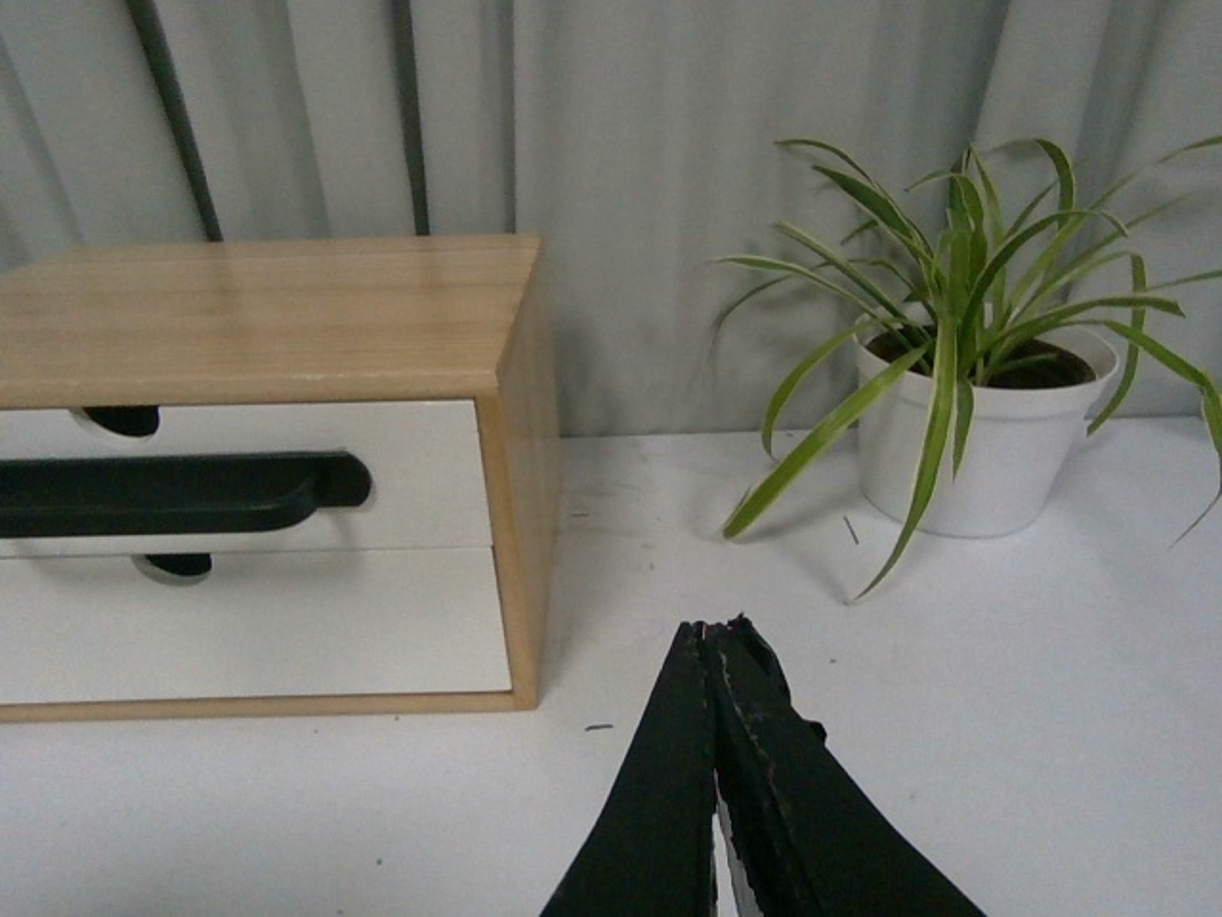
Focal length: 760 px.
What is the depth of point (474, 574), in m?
0.377
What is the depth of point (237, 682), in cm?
41.8
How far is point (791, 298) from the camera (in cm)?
63.2
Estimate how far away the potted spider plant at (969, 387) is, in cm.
57.3
